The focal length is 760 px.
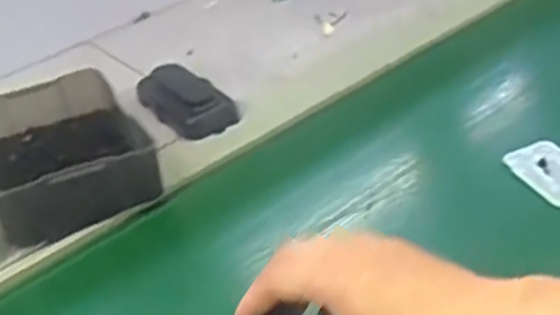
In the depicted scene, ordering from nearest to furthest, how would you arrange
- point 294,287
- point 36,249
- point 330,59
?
point 294,287 → point 36,249 → point 330,59

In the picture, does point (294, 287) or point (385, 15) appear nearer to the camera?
point (294, 287)

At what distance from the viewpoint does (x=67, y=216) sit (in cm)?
54.3

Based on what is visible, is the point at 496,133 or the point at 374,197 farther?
the point at 496,133

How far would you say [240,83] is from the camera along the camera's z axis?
693 millimetres

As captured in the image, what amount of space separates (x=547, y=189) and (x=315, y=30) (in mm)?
315

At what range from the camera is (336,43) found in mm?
723

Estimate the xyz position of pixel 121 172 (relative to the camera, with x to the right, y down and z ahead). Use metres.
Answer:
(-0.110, 0.011, 0.545)

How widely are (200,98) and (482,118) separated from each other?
237mm

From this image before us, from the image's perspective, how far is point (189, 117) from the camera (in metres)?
0.634

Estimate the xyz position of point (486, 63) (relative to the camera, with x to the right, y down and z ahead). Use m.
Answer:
(0.185, -0.084, 0.674)

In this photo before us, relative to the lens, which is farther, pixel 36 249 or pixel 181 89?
pixel 181 89

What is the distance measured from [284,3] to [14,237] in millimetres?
407

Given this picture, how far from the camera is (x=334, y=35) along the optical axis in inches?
28.97

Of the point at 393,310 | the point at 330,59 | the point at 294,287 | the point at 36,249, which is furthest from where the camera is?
the point at 330,59

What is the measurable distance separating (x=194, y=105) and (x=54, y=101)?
0.395 feet

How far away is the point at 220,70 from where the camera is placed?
716 millimetres

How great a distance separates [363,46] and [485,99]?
0.129m

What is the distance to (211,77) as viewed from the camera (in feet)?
2.328

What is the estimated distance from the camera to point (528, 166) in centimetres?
53.6

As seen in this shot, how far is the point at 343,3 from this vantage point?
788 millimetres

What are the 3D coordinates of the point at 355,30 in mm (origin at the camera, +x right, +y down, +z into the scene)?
(73, -121, 731)

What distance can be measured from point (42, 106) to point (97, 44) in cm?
15.3
